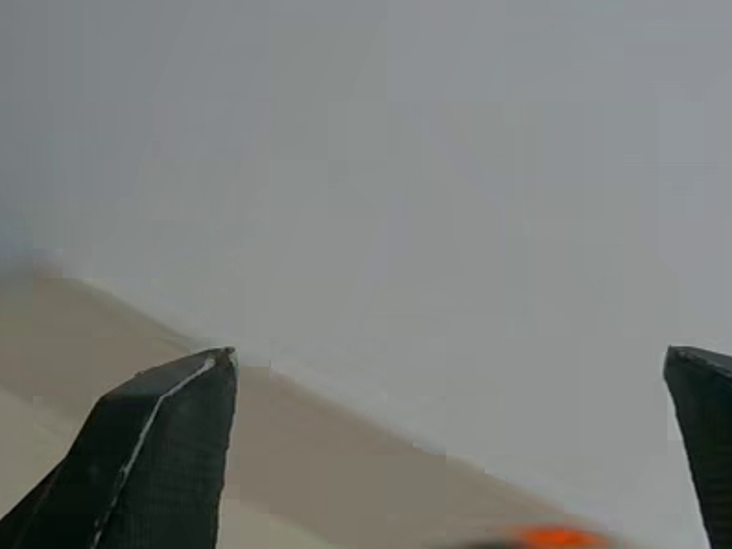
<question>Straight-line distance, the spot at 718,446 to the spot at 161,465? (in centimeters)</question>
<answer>~6.5 cm</answer>
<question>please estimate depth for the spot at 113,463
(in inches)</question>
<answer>~2.6 in</answer>
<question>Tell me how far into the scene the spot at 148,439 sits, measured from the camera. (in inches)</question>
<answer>~2.8 in</answer>
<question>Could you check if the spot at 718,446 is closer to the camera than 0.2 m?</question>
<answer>yes</answer>
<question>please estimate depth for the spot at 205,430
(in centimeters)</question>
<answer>~9.1 cm</answer>
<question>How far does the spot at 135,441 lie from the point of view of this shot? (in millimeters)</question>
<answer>~70 mm</answer>
